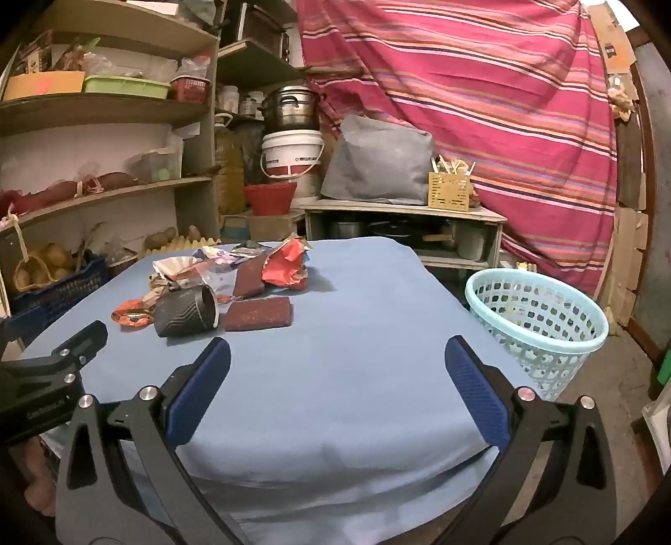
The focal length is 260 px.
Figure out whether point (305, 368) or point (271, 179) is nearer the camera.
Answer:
point (305, 368)
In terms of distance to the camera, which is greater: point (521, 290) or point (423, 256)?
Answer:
point (423, 256)
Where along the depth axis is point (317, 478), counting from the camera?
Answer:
142 mm
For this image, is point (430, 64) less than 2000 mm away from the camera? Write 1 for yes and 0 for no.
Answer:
1
